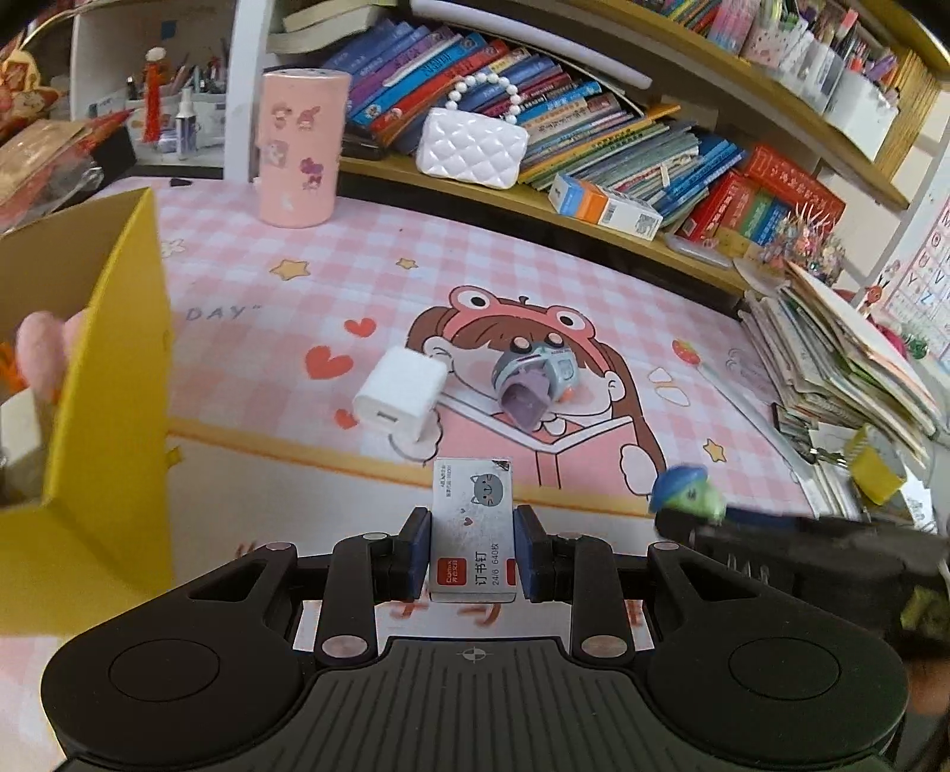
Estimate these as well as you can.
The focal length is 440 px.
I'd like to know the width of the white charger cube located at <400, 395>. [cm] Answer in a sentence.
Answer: For the white charger cube located at <400, 395>, the width is 5 cm.
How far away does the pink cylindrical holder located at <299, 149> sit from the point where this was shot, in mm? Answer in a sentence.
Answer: Looking through the camera, the pink cylindrical holder located at <299, 149> is about 345 mm away.
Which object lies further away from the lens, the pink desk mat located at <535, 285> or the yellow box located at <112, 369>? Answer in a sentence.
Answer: Comparing the yellow box located at <112, 369> and the pink desk mat located at <535, 285>, the more distant object is the pink desk mat.
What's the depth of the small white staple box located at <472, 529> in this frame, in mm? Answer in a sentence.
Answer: The small white staple box located at <472, 529> has a depth from the camera of 146 mm.
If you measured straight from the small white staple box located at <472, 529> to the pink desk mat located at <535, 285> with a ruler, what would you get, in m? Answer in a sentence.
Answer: The 3D distance between the small white staple box located at <472, 529> and the pink desk mat located at <535, 285> comes to 0.35 m.
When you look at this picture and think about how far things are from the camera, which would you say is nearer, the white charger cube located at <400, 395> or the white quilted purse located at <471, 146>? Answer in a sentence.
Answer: Weighing the white charger cube located at <400, 395> against the white quilted purse located at <471, 146> for camera distance, the nearer is the white charger cube.
